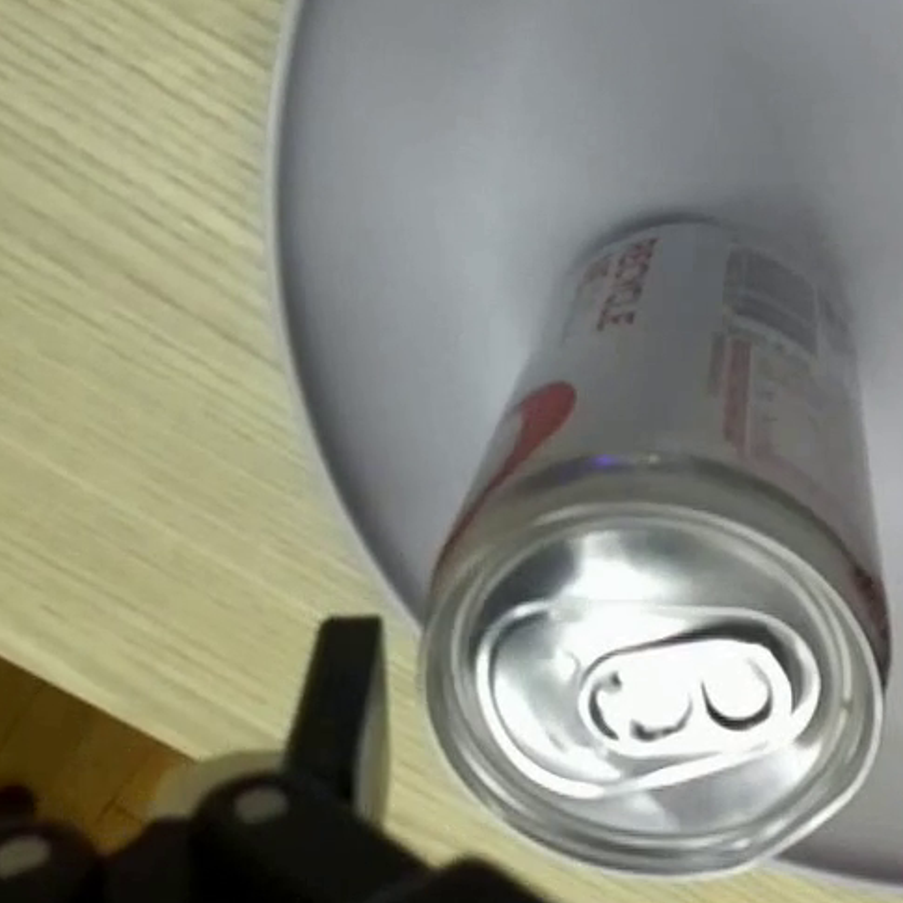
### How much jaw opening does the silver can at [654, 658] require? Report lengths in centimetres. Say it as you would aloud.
Five centimetres.

